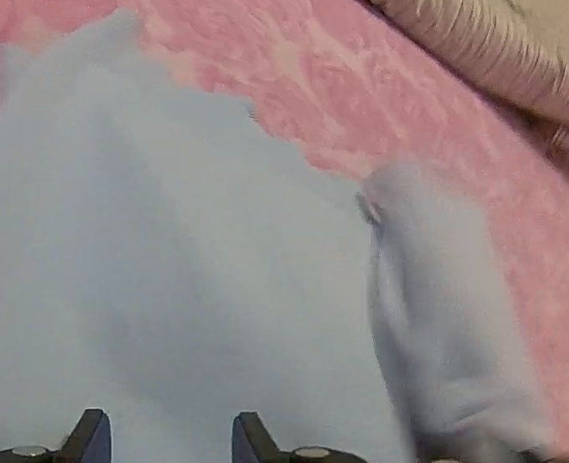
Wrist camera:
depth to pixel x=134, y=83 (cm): 30.2
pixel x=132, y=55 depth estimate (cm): 32.3
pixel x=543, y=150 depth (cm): 103.8
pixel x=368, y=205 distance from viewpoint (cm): 38.1
